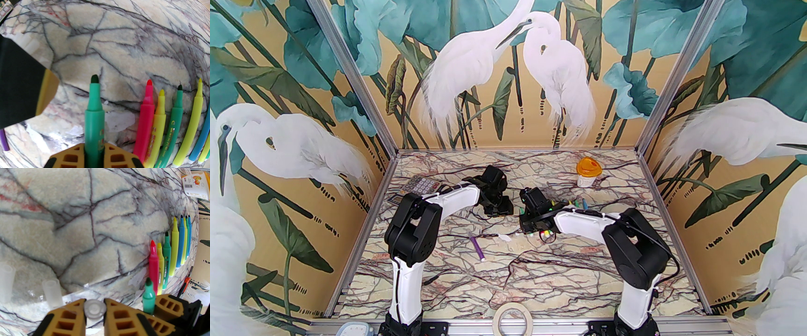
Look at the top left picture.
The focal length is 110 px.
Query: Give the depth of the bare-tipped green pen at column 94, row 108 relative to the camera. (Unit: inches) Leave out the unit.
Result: 3.0
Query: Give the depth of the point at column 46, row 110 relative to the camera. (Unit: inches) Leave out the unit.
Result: 5.0
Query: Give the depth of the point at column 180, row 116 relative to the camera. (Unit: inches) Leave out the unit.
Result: 3.4
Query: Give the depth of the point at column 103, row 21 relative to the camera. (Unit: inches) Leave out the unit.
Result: 5.1
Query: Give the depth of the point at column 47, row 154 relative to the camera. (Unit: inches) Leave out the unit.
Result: 4.7
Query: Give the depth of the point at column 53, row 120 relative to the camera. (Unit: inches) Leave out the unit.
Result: 4.9
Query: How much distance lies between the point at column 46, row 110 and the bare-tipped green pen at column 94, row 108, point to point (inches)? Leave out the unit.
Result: 3.2
